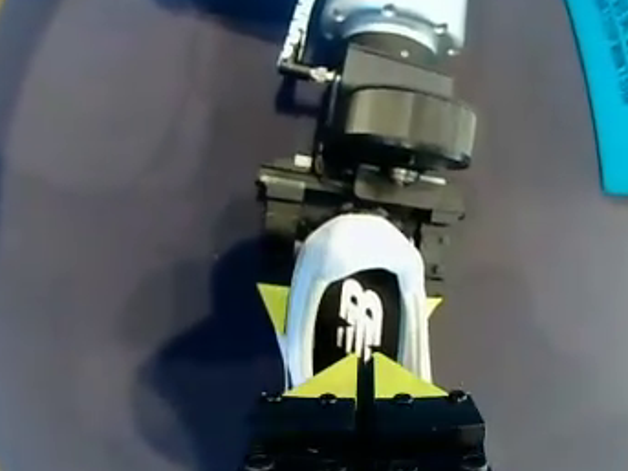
How do the surface at (506, 429) and the black insole seen at (361, 316) compare, which is closer to the camera? Tell me briefly.
The black insole seen at (361, 316), by the look of it.
In three-dimensional space, how far apart are the black insole seen at (361, 316) and the surface at (266, 433)? [centimeters] Tell me briefly.
approx 16.1cm
What is the distance between the camera and the surface at (594, 149)? [centimeters] Tell me briefly.
It's roughly 31.0cm from the lens.
how far away is the surface at (191, 429) from the camera in this shot
[centimeters] Tell me briefly.
I'd estimate 26.4cm.
